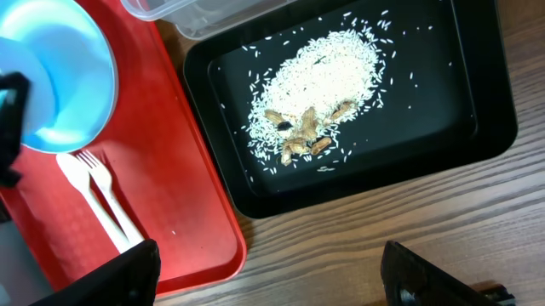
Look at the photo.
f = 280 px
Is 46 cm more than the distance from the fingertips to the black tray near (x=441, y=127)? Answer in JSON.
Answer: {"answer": true}
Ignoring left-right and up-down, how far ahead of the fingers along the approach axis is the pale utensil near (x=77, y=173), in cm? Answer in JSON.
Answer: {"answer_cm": 23}
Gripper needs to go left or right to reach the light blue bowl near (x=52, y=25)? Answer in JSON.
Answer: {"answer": "left"}
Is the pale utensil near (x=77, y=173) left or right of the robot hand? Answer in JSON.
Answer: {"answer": "left"}
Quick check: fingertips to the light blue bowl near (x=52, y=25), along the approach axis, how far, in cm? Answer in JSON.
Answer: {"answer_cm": 27}
